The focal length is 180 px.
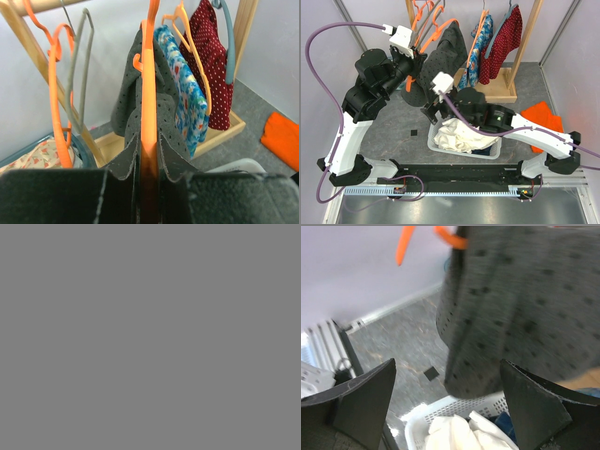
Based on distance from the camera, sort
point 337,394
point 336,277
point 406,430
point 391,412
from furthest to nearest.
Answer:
point 336,277 > point 391,412 > point 406,430 > point 337,394

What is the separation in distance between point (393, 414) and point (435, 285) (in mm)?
527

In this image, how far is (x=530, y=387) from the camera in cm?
9.4

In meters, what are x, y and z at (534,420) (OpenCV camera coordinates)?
(0.042, 0.041, 0.090)

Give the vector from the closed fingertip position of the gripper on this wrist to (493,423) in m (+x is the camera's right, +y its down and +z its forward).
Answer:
(0.101, 0.172, 0.260)

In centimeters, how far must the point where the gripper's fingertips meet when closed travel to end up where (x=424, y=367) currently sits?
44.0

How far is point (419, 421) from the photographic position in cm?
40.7

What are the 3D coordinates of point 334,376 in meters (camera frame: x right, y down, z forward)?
(-0.247, 0.082, 0.387)

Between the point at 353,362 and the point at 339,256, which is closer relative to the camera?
the point at 339,256

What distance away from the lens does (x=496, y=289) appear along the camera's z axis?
126 millimetres

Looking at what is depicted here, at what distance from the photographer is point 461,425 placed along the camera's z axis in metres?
0.391

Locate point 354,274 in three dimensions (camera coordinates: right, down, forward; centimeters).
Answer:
(-30.6, -20.7, 58.2)

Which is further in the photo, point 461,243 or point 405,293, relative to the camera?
point 405,293

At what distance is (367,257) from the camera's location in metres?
0.567

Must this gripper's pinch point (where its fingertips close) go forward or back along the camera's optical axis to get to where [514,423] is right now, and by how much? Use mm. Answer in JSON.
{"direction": "back", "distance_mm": 31}

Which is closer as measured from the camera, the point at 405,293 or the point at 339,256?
the point at 339,256

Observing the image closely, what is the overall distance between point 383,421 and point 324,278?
58.3 centimetres

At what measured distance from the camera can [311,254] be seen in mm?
478

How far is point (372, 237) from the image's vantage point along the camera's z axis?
1.741 ft

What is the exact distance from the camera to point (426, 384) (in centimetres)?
54.7

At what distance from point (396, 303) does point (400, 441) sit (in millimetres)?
479

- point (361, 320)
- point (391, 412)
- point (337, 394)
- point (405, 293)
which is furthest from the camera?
point (405, 293)

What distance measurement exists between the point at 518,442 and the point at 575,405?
6.5 cm

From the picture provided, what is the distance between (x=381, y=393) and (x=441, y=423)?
13.23 inches

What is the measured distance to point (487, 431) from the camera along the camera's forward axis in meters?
0.394

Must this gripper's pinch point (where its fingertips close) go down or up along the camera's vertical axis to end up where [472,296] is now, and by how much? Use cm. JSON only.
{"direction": "up", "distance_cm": 5.0}

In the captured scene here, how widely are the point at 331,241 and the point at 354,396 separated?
55.9cm
